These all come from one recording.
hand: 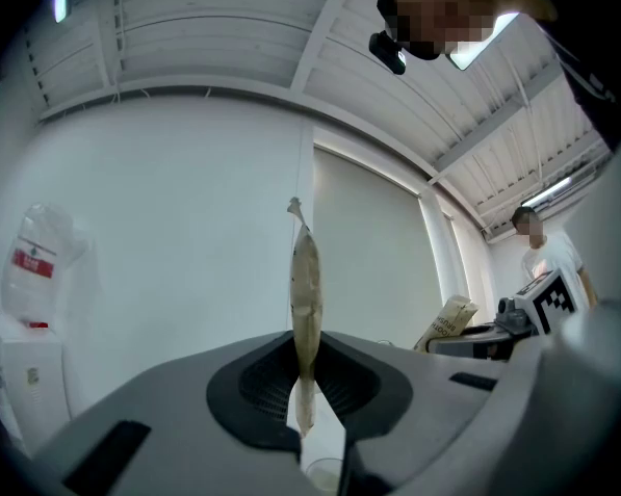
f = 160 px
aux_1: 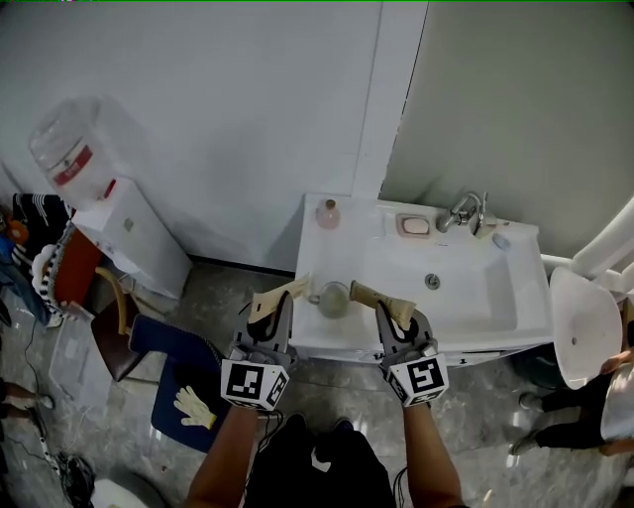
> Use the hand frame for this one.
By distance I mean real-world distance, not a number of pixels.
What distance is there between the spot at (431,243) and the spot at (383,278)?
I get 1.05 m.
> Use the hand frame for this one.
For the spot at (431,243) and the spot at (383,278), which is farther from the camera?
I think the spot at (431,243).
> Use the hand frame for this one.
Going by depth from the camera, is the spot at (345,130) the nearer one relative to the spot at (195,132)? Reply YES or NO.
NO
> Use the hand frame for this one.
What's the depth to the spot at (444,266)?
About 1.43 m from the camera.
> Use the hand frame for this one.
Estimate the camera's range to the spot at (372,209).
Depth: 1.32 m.
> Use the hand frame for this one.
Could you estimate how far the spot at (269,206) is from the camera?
Its depth is about 0.73 m.
